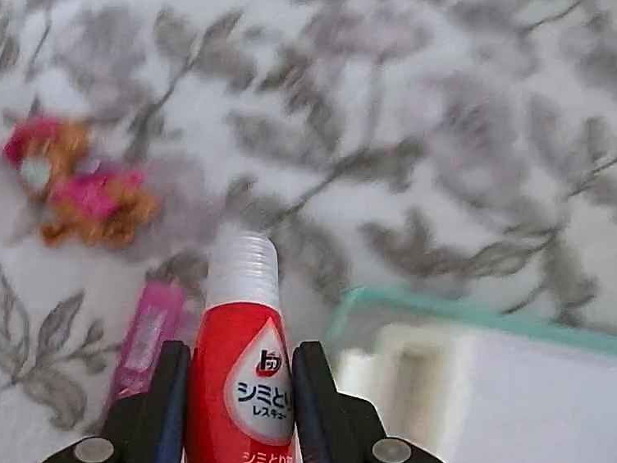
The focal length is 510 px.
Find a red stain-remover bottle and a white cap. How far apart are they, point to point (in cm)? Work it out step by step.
Red stain-remover bottle: at (242, 398), depth: about 10.1 cm
White cap: at (242, 265), depth: about 12.6 cm
Gap across the image: about 2.6 cm
Depth gap = 12.6 - 10.1 = 2.5 cm
Straight-line distance = sqrt(gap across the image^2 + depth gap^2) = sqrt(2.6^2 + 2.5^2) = 3.6 cm
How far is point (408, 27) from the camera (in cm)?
26.1
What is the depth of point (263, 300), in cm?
11.9
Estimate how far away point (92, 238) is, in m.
0.218
